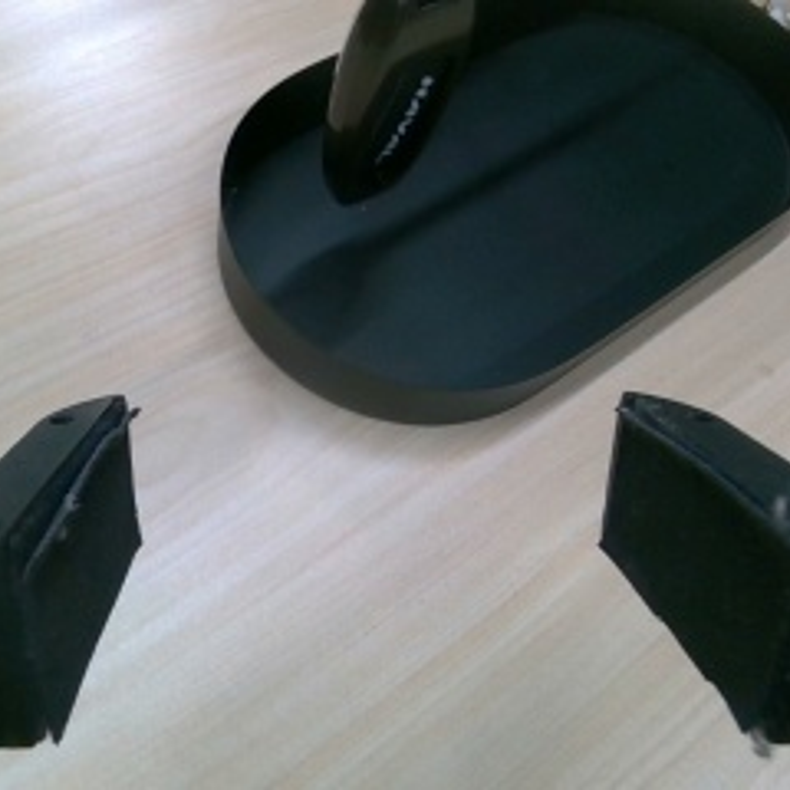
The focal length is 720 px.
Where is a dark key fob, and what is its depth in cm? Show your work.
Pixel: (393, 90)
Opposite edges: (336, 63), (436, 113)
Size in the image = sqrt((436 - 336)^2 + (113 - 63)^2) = 112 px
Real size: about 3.4 cm
Depth = focal length * real size / size in the image = 720 * 3.4 / 112 = 21.9 cm
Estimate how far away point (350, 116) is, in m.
0.220
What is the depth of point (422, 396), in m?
0.230
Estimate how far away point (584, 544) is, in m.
0.241
